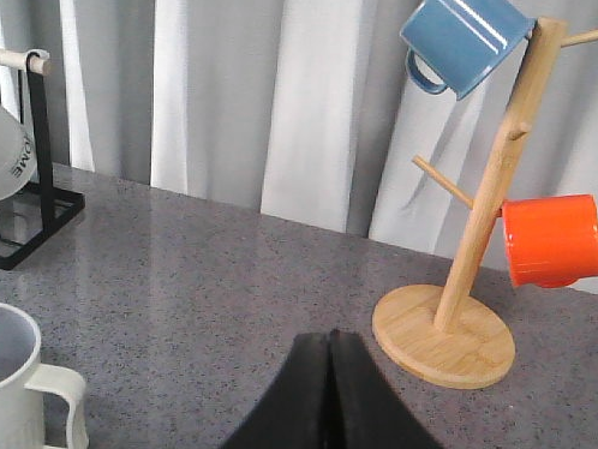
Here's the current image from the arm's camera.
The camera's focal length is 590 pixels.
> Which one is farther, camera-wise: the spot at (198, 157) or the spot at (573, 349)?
the spot at (198, 157)
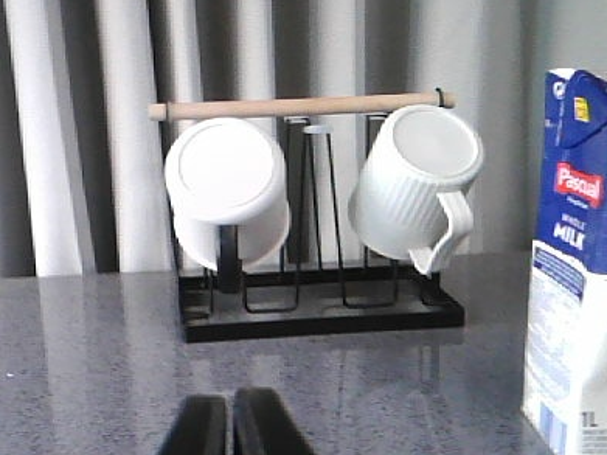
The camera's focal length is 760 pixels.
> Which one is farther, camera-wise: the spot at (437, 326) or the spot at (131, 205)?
the spot at (131, 205)
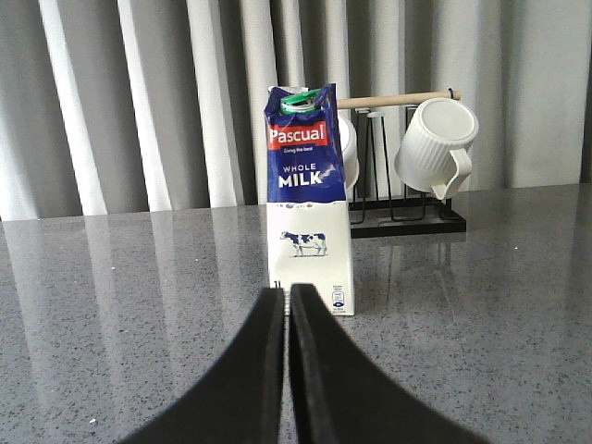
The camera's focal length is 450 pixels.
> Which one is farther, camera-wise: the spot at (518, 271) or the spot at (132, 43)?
the spot at (132, 43)
